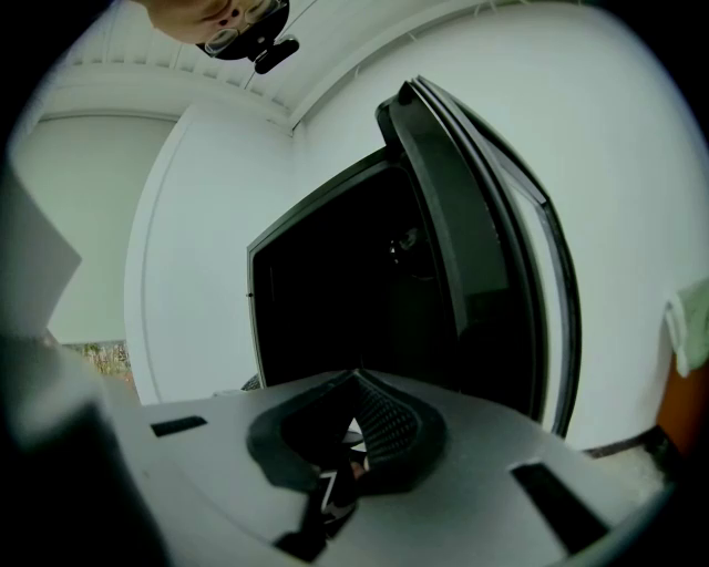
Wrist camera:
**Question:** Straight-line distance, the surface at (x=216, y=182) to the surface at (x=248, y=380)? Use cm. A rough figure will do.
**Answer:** 119

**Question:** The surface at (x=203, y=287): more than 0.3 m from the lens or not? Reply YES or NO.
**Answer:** YES.

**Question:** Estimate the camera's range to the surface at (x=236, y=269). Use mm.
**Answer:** 815

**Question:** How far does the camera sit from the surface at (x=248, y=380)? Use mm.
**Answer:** 716

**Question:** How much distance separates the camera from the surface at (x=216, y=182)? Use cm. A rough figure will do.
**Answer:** 77

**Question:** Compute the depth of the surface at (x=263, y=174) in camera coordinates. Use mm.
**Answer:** 1029

